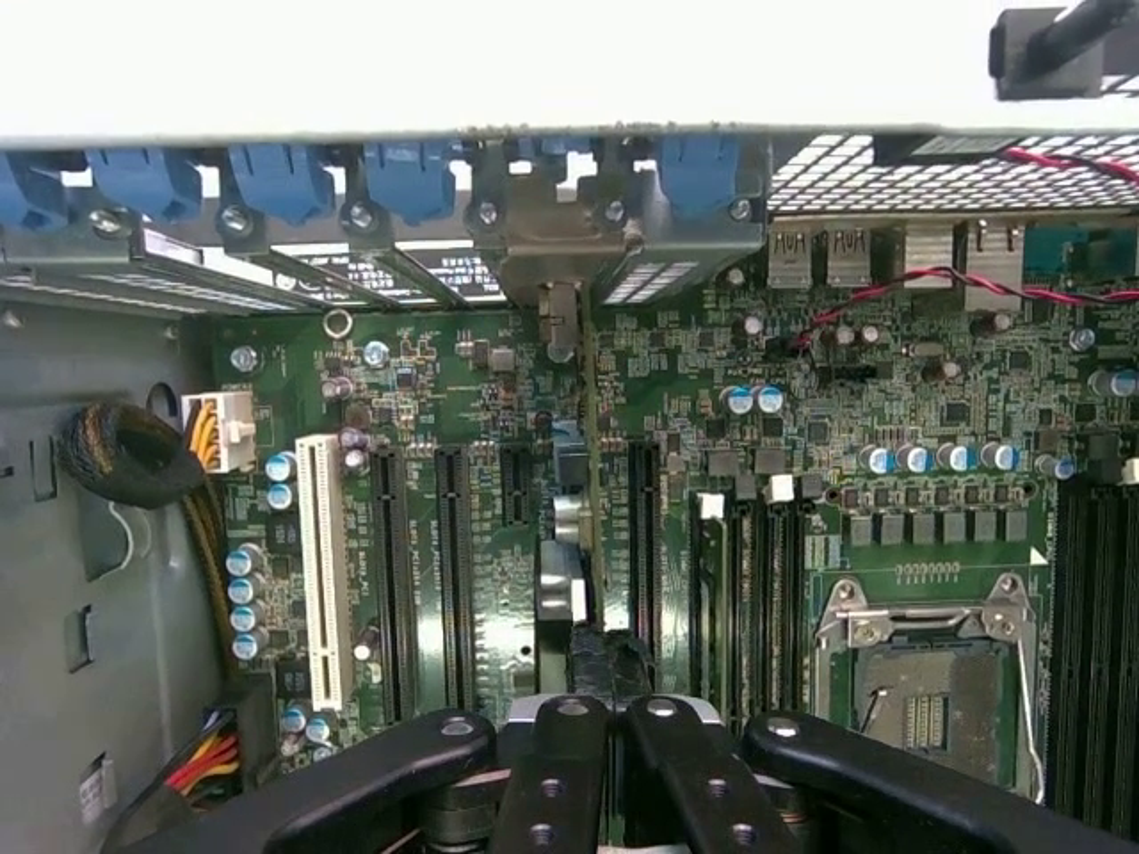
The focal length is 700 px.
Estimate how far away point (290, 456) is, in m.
0.22
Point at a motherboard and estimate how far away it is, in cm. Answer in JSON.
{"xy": [780, 481], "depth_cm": 21.0}
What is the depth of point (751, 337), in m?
0.22
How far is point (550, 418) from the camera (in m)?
0.23
